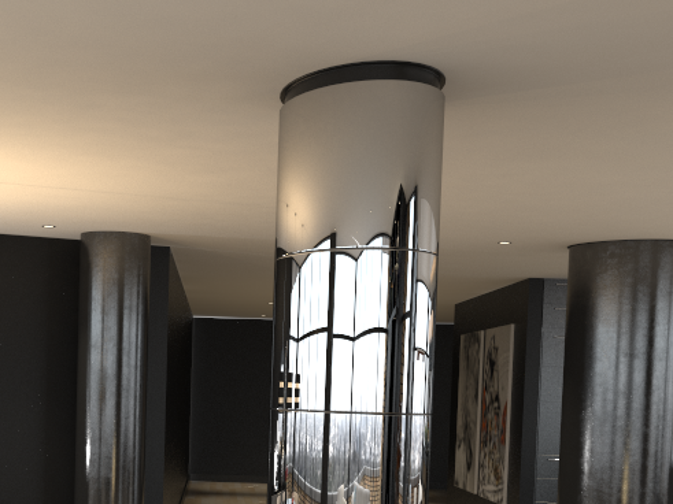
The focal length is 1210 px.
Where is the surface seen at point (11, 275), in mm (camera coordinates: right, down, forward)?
(-2573, 169, 9524)

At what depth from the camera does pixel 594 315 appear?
9.39 metres

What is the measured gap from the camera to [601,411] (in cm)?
924

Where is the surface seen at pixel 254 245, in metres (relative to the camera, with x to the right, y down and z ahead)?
(-0.67, -0.05, 10.06)

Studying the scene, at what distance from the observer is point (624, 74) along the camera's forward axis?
4697 mm

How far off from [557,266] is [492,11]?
7459 mm

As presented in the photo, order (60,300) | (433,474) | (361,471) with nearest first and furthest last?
(361,471) < (60,300) < (433,474)

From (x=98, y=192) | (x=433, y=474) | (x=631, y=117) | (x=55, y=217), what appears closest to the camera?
(x=631, y=117)

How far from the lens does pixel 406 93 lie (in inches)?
177

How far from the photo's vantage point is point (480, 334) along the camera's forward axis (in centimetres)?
1415

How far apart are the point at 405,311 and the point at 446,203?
11.0ft

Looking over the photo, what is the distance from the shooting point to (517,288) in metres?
12.7

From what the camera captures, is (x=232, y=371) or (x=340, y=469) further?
(x=232, y=371)

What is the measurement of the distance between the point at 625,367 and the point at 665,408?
1.36 feet

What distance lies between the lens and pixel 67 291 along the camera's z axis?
9.73m

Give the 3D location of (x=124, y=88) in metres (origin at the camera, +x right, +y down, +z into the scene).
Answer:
(-0.84, -0.64, 4.91)

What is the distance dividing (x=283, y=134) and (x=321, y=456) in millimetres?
1284

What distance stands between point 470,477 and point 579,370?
503 centimetres

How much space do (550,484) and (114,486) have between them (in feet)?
16.0

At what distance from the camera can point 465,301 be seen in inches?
602

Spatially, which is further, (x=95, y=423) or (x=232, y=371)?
(x=232, y=371)

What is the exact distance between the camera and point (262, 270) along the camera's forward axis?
476 inches

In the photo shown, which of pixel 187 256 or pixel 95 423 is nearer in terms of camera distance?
pixel 95 423
